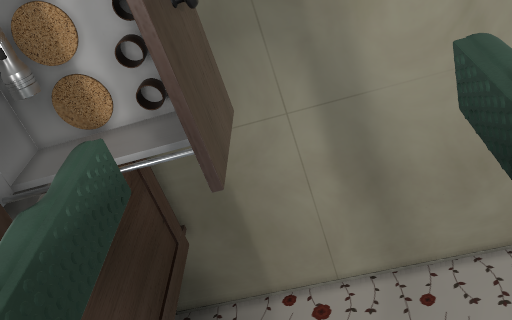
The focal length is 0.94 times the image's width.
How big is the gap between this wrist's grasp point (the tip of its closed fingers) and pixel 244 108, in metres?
1.043

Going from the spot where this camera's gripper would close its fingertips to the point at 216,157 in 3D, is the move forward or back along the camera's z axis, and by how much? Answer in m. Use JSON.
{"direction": "forward", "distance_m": 0.503}

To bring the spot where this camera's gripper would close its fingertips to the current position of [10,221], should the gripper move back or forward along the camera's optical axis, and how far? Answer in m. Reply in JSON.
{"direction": "forward", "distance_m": 0.526}

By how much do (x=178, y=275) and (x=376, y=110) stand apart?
24.93 inches

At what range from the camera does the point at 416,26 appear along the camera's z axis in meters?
1.065

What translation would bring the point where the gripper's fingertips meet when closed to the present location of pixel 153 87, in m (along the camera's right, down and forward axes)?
(-0.173, -0.107, 0.641)

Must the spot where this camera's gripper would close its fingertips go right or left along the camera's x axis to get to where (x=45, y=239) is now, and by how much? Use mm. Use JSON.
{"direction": "left", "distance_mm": 54}

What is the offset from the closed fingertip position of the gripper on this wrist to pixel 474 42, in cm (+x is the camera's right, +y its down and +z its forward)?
(5.0, -1.9, -2.1)

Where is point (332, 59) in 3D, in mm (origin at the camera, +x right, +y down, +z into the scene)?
(175, -230, 1110)

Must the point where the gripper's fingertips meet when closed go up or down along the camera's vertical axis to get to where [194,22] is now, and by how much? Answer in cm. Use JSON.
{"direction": "up", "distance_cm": 19.2}

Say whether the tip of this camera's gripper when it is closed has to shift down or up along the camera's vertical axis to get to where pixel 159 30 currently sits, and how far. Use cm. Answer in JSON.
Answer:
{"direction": "up", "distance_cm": 13.5}

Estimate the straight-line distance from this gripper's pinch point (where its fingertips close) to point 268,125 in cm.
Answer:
106.3

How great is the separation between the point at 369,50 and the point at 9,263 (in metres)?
1.074

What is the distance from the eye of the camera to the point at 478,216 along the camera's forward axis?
1346 millimetres

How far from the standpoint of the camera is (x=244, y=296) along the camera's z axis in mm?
1540

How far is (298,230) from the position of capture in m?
1.387

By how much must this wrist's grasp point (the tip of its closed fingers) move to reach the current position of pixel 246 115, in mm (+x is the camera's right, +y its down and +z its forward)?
(-29, -99, 1046)

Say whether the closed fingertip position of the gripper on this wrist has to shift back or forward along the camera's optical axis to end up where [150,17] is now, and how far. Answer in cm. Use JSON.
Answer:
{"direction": "forward", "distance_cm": 37.9}

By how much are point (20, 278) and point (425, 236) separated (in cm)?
140.9

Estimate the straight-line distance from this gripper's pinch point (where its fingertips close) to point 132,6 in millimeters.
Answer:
426
